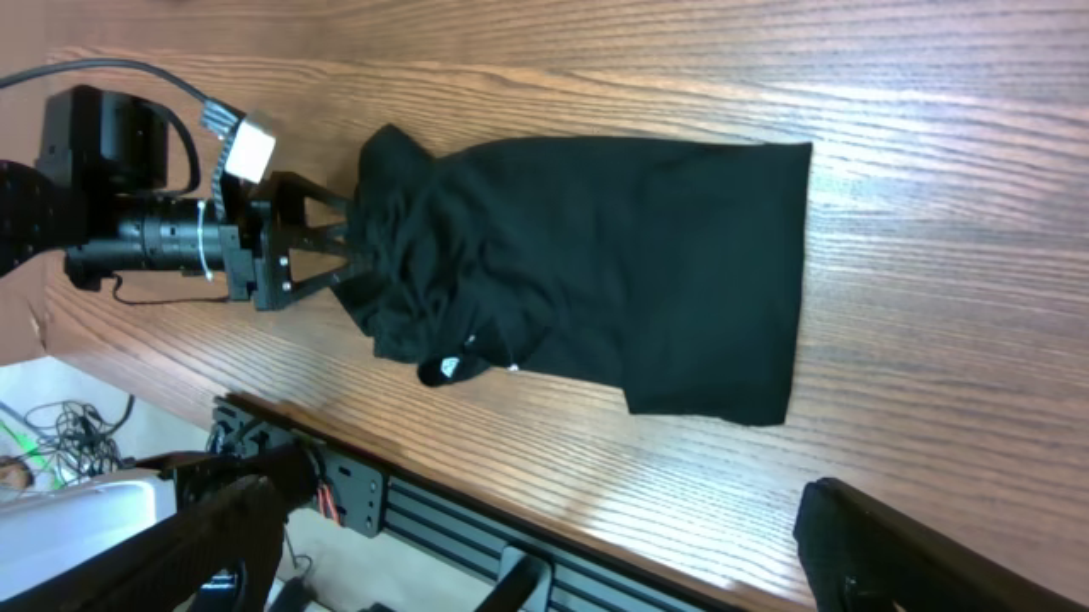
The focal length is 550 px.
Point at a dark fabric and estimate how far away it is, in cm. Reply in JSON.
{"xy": [587, 257], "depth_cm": 40.6}
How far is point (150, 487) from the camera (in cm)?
39.6
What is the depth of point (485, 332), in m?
0.44
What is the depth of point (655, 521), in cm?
42.4
